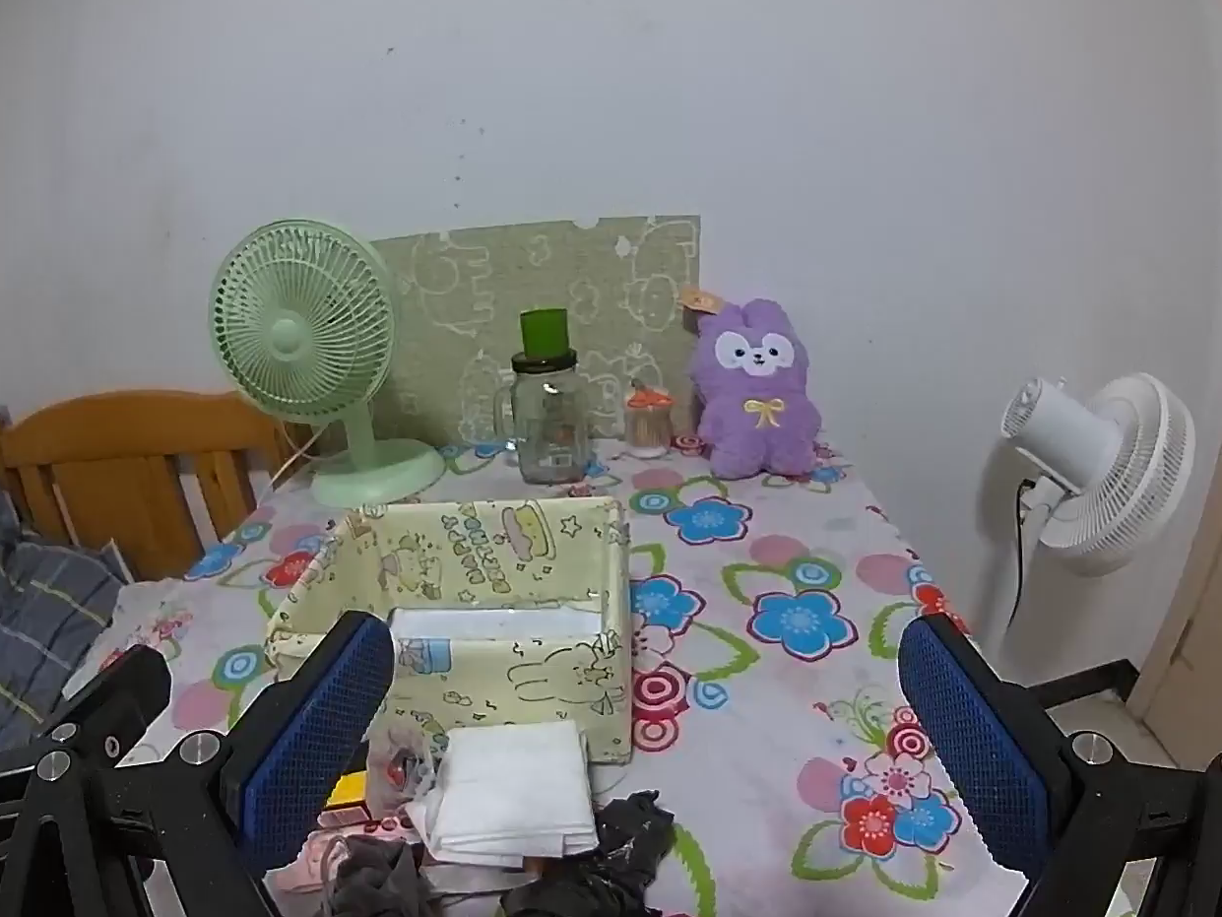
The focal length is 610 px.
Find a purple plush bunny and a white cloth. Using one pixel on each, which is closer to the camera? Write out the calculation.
Purple plush bunny: pixel (757, 424), depth ≈ 64.0 cm
White cloth: pixel (511, 797), depth ≈ 22.1 cm
Depths: 22.1 < 64.0
Closer to the camera: white cloth
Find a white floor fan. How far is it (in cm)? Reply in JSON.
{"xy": [1113, 459], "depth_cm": 60.4}
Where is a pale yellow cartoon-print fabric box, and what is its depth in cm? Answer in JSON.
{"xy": [380, 561], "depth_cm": 41.1}
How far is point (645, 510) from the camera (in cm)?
59.4
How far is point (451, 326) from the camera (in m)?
0.741
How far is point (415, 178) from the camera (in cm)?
66.8
